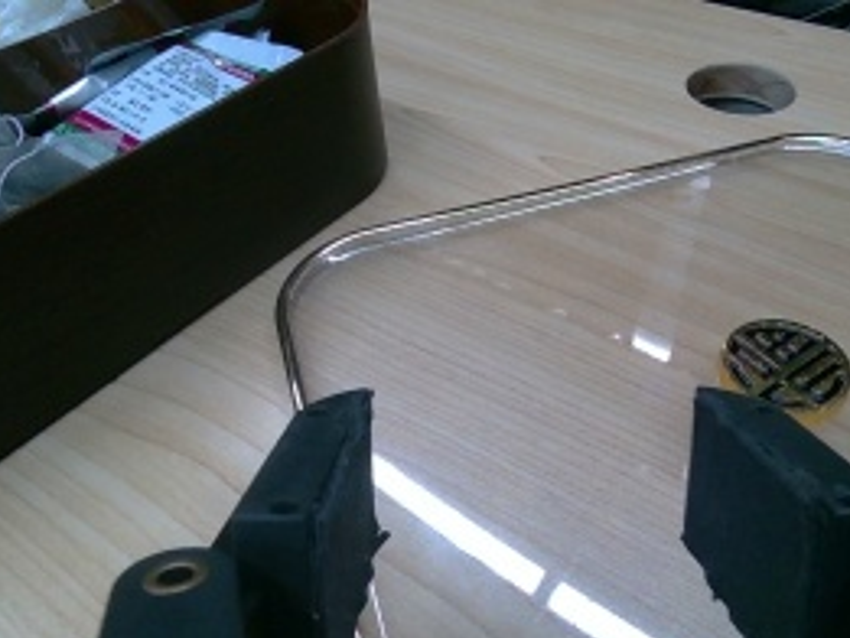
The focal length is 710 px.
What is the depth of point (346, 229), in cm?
27.4
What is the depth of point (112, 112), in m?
0.241
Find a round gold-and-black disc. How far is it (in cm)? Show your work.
Position in the image: (786, 366)
Opposite edges: (727, 340), (848, 388)
Size in the image = √((848 - 727)² + (388 - 340)²) = 130 px
Real size ≈ 3.1 cm
Depth = focal length · real size / size in the image = 710 · 3.1 / 130 = 16.9 cm
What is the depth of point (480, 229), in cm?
27.0
